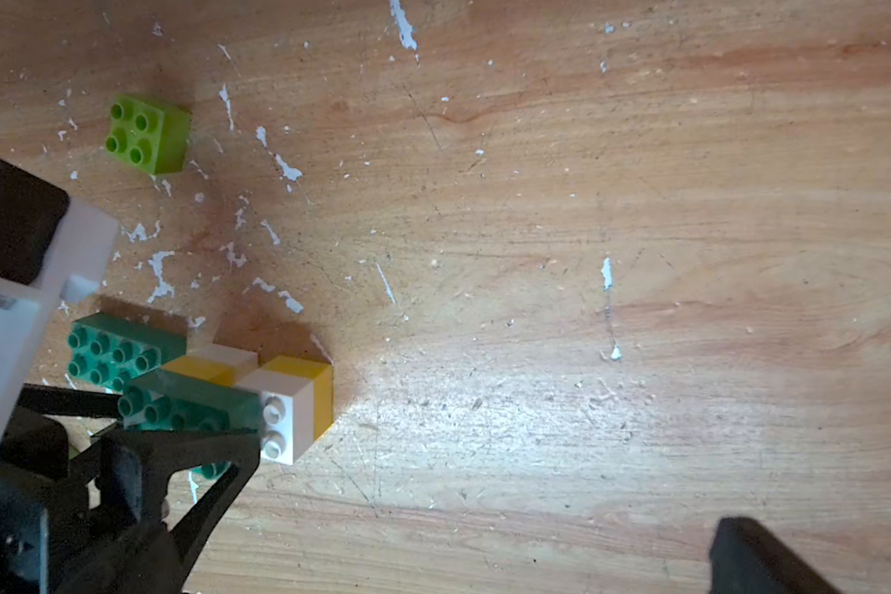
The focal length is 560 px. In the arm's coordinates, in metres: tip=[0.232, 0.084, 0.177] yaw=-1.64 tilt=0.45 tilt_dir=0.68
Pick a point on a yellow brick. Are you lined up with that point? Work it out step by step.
Yellow brick: pixel (189, 366)
Going straight down, the gripper lands at: (563, 302)
Offset right in the image: about -0.175 m
Offset up in the image: about -0.037 m
Image right, in the arm's axes = (cos(yaw), sin(yaw)) = (cos(-1.64), sin(-1.64)) = (-0.069, -0.998)
Image up, in the arm's axes = (-sin(yaw), cos(yaw)) = (0.998, -0.069)
Move = offset right * image right + offset up * image up = -0.175 * (-0.069, -0.998) + (-0.037) * (0.998, -0.069) = (-0.025, 0.177) m
Target = tip + move = (0.232, 0.084) + (-0.025, 0.177) = (0.207, 0.261) m
Distance to move = sqrt((-0.025)^2 + 0.177^2) = 0.179 m
Lined up (within 0.02 m)? 0.179 >= 0.02, so no
